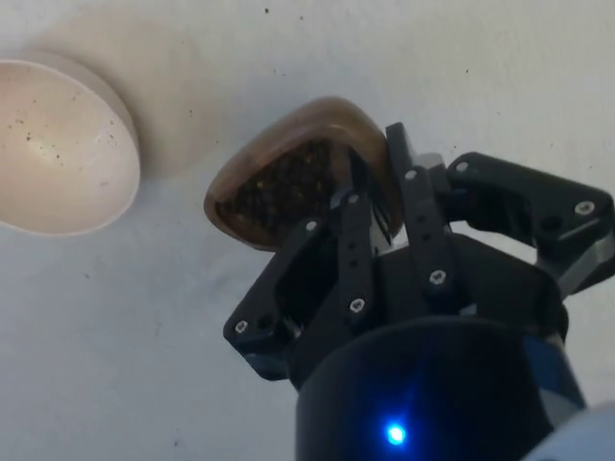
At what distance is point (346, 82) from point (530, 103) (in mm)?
123

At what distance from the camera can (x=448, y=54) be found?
14.35 inches

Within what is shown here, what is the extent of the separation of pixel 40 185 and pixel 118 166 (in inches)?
2.16

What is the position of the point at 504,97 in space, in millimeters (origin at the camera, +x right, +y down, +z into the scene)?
(128, -94, 384)

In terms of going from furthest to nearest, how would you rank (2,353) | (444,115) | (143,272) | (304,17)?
1. (2,353)
2. (143,272)
3. (444,115)
4. (304,17)

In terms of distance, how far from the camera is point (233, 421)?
0.61m

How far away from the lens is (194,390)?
22.63 inches

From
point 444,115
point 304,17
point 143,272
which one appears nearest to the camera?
point 304,17

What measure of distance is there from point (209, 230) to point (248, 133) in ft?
0.30

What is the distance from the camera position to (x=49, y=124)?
0.39 m

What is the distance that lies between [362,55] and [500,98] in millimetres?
97

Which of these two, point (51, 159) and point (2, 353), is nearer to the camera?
point (51, 159)

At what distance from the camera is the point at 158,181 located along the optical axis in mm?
418

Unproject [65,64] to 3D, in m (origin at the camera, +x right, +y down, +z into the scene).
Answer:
(-0.134, -0.097, 0.325)

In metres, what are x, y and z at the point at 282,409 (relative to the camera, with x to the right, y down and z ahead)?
(-0.028, 0.173, 0.600)

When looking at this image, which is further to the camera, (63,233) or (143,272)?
(143,272)

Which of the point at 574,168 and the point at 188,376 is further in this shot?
the point at 188,376

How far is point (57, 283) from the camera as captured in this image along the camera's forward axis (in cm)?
47.9

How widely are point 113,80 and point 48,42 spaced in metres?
0.04

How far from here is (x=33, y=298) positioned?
48.9cm

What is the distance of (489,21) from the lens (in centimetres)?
35.2

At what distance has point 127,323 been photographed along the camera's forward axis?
1.678 ft

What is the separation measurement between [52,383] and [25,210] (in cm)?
24.5
